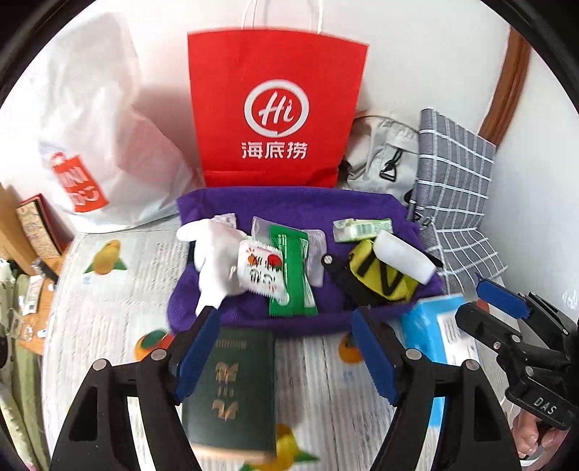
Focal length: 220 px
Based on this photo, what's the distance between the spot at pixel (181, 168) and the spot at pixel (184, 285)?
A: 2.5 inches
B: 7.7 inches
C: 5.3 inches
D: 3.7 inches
B

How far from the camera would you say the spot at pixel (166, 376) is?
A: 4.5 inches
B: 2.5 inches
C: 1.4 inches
B

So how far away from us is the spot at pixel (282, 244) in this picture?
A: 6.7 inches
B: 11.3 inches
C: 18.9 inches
B

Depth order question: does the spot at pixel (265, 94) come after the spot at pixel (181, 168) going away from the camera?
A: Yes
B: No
B

